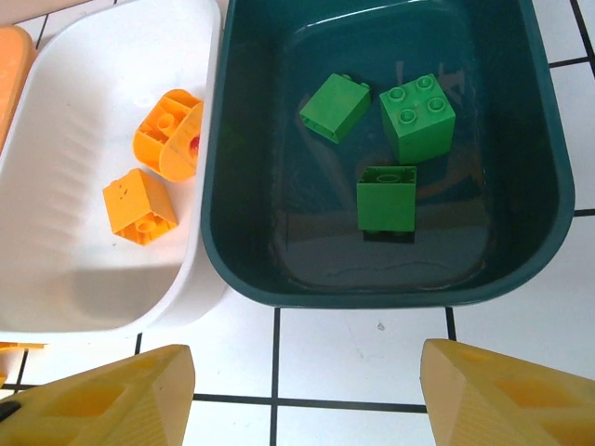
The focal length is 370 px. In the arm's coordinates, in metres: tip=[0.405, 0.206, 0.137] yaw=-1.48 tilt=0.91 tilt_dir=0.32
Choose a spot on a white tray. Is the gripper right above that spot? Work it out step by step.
White tray: pixel (84, 269)
Going straight down, the gripper lands at: (370, 375)
Error right in the picture ~ -0.208 m
Error up in the picture ~ 0.079 m
Picture right, in the arm's axes = (cos(yaw), sin(yaw)) = (cos(-1.48), sin(-1.48)) = (0.091, -0.996)
Picture up, in the arm's axes = (-sin(yaw), cos(yaw)) = (0.996, 0.091)
Move = error right * picture right + error up * picture up = -0.208 * (0.091, -0.996) + 0.079 * (0.996, 0.091) = (0.060, 0.214) m
New position = tip + move = (0.405, 0.206) + (0.060, 0.214) = (0.465, 0.420) m
Length of the move = sqrt(0.060**2 + 0.214**2) = 0.222 m
Lined up (within 0.02 m)? 0.222 >= 0.02, so no
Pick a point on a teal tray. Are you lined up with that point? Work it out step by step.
Teal tray: pixel (521, 232)
Going straight down, the gripper lands at: (370, 375)
Error right in the picture ~ 0.082 m
Error up in the picture ~ 0.060 m
Picture right, in the arm's axes = (cos(yaw), sin(yaw)) = (cos(-1.48), sin(-1.48)) = (0.091, -0.996)
Picture up, in the arm's axes = (-sin(yaw), cos(yaw)) = (0.996, 0.091)
Move = error right * picture right + error up * picture up = 0.082 * (0.091, -0.996) + 0.060 * (0.996, 0.091) = (0.067, -0.076) m
New position = tip + move = (0.405, 0.206) + (0.067, -0.076) = (0.472, 0.130) m
Length of the move = sqrt(0.067**2 + (-0.076)**2) = 0.101 m
Lined up (within 0.02 m)? 0.101 >= 0.02, so no
